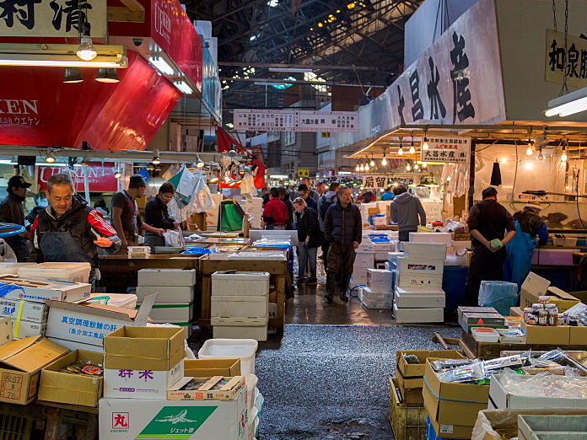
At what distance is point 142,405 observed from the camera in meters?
3.25

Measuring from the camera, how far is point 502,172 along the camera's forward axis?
1268 centimetres

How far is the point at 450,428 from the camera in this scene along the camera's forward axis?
3489mm

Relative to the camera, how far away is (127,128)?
1088cm

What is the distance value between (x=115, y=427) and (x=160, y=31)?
617 cm

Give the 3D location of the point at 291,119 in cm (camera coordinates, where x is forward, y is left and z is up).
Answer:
(2129, 6, 358)

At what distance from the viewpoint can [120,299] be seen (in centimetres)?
445

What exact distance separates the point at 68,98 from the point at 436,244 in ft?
18.6

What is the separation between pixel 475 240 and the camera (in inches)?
340

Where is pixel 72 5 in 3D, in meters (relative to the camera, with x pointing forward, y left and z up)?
(5.05, 1.80, 1.76)

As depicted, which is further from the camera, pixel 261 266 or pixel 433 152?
pixel 433 152

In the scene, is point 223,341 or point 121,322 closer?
point 121,322

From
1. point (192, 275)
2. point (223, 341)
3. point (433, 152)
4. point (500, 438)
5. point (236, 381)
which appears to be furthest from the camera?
point (433, 152)

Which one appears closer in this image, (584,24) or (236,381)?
(236,381)

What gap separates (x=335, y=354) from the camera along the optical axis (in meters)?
7.11

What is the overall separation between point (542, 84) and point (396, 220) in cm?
379

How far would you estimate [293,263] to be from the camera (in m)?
11.7

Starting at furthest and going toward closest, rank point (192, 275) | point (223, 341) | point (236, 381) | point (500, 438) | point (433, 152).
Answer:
point (433, 152), point (192, 275), point (223, 341), point (236, 381), point (500, 438)

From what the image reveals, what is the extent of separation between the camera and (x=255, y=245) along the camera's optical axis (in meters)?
9.81

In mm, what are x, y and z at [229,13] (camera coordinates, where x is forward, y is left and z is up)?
(20220, 2107, 6927)

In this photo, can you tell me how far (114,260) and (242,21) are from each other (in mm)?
16079

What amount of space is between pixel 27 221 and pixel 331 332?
5.48 meters

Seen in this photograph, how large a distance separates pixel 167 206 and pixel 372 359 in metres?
5.51
